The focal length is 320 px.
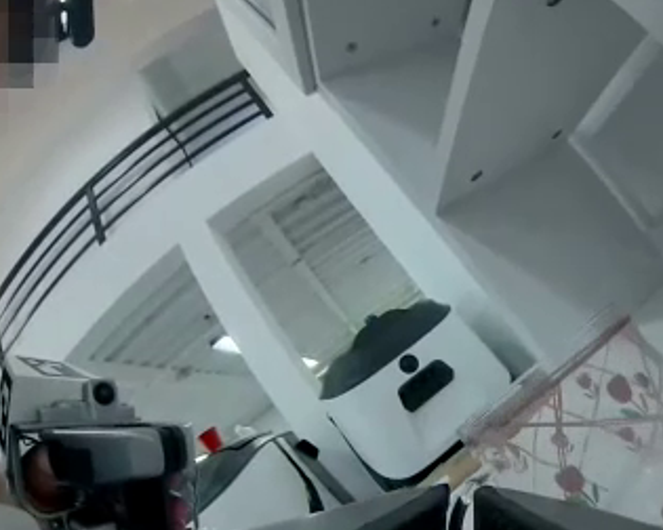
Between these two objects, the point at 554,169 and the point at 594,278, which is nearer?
the point at 594,278

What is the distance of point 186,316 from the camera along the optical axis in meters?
3.130

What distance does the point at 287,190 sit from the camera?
236.2 centimetres

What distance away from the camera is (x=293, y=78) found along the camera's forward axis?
0.459 meters

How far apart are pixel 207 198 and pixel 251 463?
1710 millimetres

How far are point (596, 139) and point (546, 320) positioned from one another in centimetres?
26.2

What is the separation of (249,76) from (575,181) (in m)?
3.047

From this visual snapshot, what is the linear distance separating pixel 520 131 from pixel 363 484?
60.46 inches

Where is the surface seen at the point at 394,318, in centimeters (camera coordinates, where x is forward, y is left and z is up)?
(91.2, -17.6, -15.2)

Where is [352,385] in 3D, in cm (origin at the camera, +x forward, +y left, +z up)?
(84.6, -4.4, -32.5)

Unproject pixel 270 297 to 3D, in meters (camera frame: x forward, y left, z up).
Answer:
(3.545, 0.642, -0.328)

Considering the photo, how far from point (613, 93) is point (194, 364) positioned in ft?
13.635

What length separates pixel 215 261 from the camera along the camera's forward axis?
1.974 meters

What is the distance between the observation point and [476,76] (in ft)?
0.578

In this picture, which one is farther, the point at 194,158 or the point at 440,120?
the point at 194,158

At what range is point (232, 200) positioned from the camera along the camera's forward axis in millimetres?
2122

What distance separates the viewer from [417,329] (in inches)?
34.05

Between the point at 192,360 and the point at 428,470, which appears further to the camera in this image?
the point at 192,360

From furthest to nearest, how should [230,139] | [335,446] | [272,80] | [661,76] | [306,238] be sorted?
1. [306,238]
2. [230,139]
3. [272,80]
4. [335,446]
5. [661,76]

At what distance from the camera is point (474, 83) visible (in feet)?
0.593

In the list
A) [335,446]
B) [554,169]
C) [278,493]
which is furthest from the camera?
[335,446]

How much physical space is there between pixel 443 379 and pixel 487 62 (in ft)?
2.541

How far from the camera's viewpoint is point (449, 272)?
1101 mm
